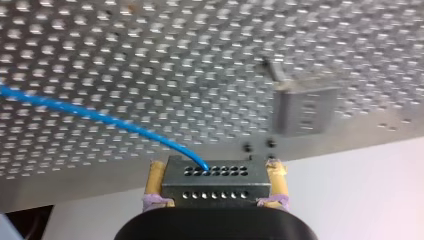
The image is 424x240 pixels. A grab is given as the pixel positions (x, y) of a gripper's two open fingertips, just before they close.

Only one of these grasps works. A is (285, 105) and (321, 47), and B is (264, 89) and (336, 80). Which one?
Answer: B

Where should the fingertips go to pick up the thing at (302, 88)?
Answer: [[257, 101], [341, 91]]

